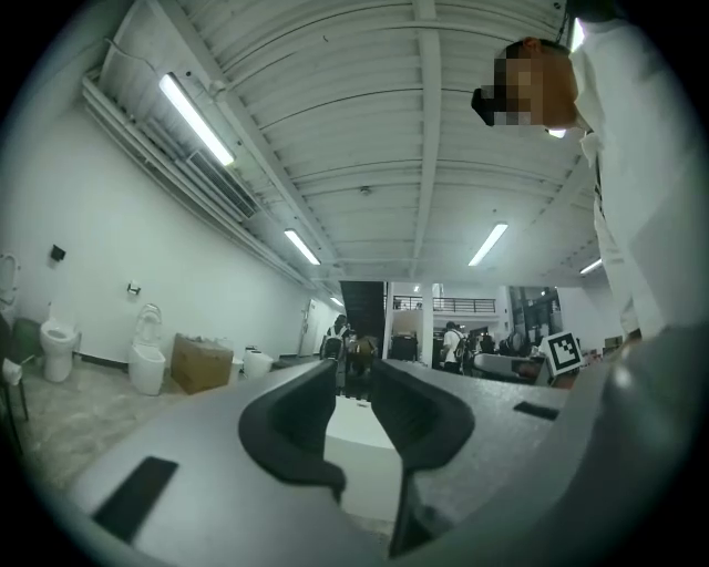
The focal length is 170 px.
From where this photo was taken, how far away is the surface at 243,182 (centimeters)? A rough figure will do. 192 cm
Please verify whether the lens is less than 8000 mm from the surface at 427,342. yes
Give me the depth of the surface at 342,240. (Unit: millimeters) 3236 mm
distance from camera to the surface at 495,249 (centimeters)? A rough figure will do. 271 cm
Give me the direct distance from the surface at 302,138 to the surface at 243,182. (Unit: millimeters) 1160 mm
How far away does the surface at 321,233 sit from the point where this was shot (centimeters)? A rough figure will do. 288 cm
